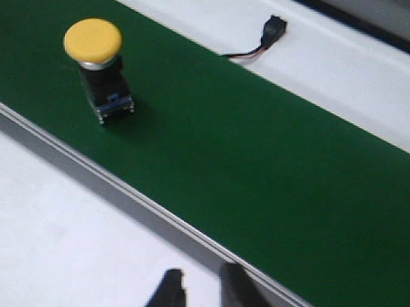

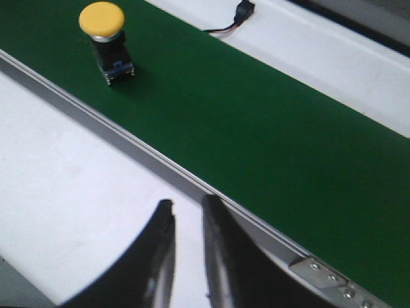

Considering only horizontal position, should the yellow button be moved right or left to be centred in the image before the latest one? right
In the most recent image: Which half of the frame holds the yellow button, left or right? left
